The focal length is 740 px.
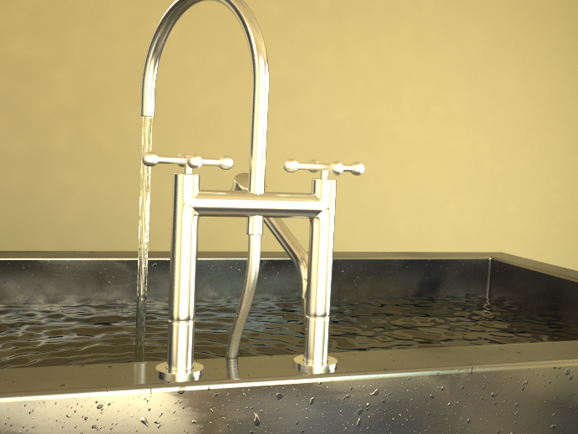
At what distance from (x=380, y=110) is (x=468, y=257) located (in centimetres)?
257

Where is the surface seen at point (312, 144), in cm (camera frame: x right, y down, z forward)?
(14, -43, 436)

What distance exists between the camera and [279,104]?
428 centimetres

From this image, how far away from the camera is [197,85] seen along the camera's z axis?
13.6 feet

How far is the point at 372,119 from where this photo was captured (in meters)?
4.45

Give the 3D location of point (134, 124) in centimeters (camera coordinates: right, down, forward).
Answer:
(-83, -50, 406)

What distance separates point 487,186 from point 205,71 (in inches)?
76.1

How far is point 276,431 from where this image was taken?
0.85m

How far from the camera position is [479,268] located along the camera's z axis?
2.02 meters

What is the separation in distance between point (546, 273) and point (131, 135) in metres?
2.78

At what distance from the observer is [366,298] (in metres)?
1.93

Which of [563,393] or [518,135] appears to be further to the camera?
[518,135]

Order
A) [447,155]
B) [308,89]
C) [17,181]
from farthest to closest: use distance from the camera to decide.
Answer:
[447,155], [308,89], [17,181]

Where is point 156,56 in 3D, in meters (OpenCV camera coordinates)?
(-0.18, -0.22, 1.02)

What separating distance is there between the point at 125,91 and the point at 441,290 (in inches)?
101

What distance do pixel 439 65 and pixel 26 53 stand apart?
237 cm

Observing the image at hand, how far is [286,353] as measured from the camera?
4.53ft

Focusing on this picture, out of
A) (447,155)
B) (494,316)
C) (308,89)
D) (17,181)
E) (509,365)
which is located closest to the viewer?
(509,365)

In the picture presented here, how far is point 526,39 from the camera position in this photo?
4707 millimetres

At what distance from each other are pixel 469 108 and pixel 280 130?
1.26m

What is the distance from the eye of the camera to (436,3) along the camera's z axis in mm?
4502

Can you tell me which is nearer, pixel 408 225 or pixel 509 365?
pixel 509 365

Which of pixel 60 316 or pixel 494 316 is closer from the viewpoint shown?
pixel 60 316
